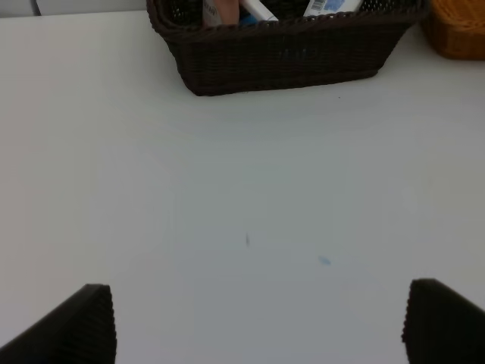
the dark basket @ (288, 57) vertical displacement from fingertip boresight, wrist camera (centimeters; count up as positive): 1
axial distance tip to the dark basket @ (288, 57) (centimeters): 38
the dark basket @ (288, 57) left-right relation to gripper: right
